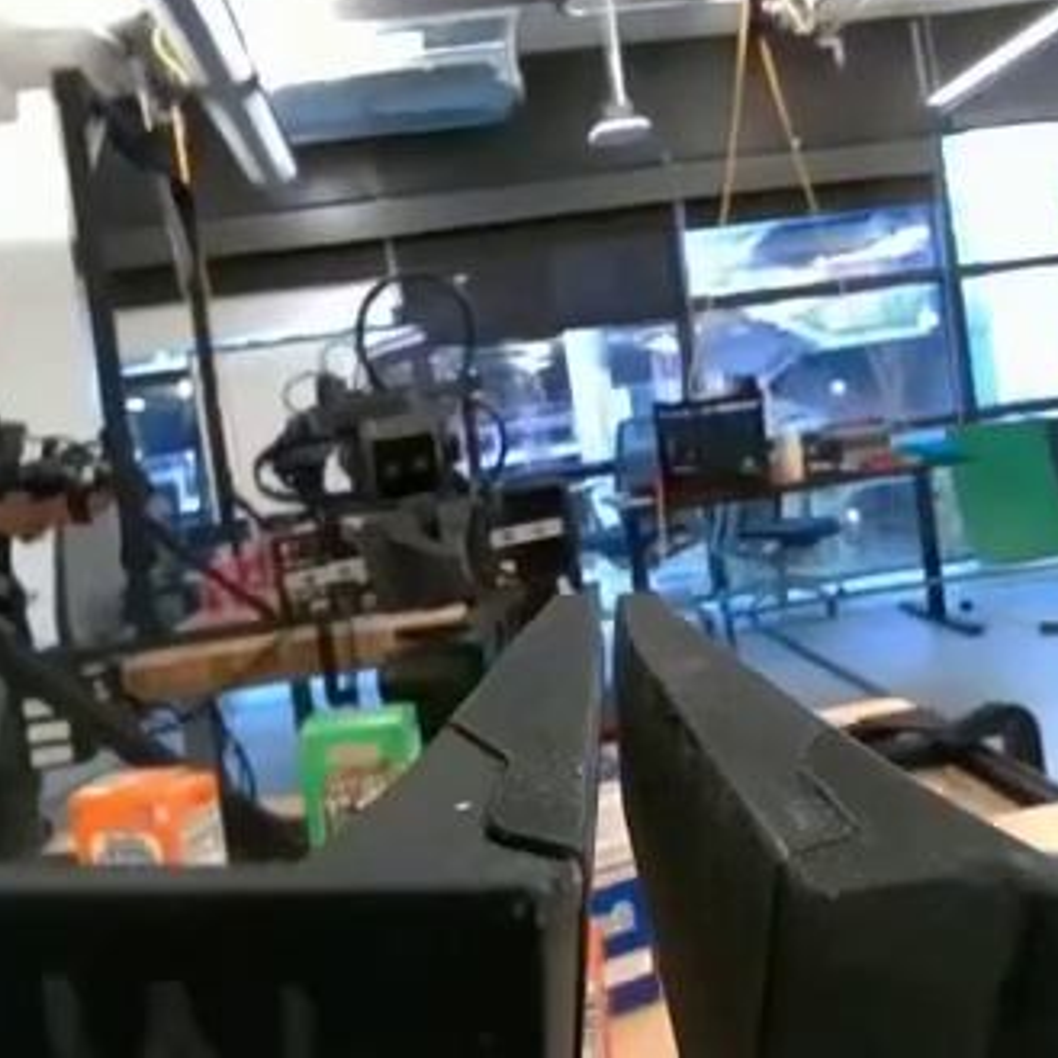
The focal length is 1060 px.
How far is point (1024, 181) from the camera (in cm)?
482.4
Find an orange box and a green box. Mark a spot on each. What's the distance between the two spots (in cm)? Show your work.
Orange box: pixel (139, 815), depth ≈ 57.9 cm
Green box: pixel (361, 741), depth ≈ 66.2 cm
Gap across the image ≈ 11.1 cm
Depth gap = 66.2 - 57.9 = 8.3 cm
Straight-line distance = sqrt(gap across the image^2 + depth gap^2) = sqrt(11.1^2 + 8.3^2) = 13.9 cm
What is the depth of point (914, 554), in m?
4.634
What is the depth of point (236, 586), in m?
2.237
